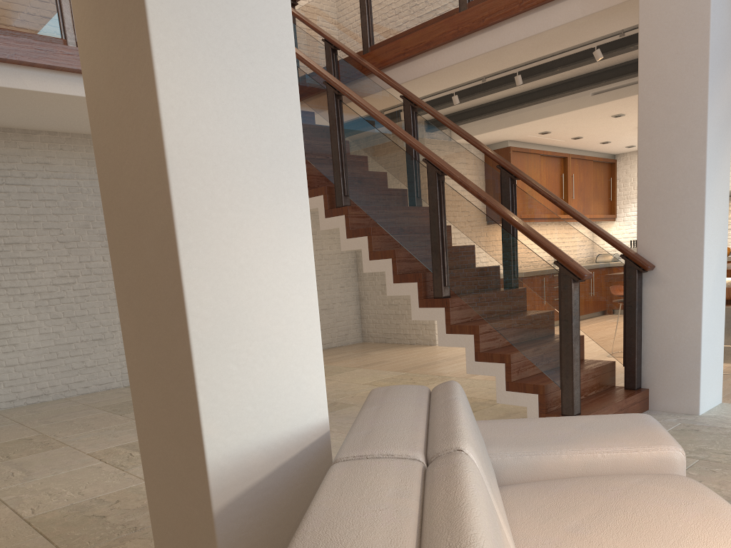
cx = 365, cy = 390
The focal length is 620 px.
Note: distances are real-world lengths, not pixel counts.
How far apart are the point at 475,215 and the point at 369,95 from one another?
2.42m

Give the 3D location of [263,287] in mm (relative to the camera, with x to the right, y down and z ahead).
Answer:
(-292, -295, 1788)

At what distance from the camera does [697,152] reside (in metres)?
4.02

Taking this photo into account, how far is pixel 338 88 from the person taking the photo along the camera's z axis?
4856mm

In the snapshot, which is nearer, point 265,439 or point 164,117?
point 164,117

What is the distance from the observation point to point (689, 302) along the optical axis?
4230 mm

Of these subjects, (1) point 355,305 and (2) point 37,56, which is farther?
(1) point 355,305

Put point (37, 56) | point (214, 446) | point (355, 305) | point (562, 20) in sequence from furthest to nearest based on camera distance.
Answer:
point (355, 305) → point (37, 56) → point (562, 20) → point (214, 446)

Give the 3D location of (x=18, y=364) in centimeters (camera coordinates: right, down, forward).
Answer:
(-370, -27, 665)

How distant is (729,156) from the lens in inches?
168

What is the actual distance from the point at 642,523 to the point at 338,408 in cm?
383

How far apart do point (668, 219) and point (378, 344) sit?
5.64 m

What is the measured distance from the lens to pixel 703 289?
13.6 ft

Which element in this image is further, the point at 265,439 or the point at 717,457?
the point at 717,457

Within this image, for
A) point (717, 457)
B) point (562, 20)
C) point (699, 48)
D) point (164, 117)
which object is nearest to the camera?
point (164, 117)

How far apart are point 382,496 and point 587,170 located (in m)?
10.8

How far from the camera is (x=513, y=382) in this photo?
4202 millimetres

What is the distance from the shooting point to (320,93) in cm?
509

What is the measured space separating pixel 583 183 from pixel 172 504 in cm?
1032

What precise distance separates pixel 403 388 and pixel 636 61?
5845 millimetres

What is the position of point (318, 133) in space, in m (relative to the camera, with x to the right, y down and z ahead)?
(-0.39, -2.14, 5.19)

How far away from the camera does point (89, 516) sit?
3.31 meters

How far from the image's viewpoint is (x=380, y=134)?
4.70 m
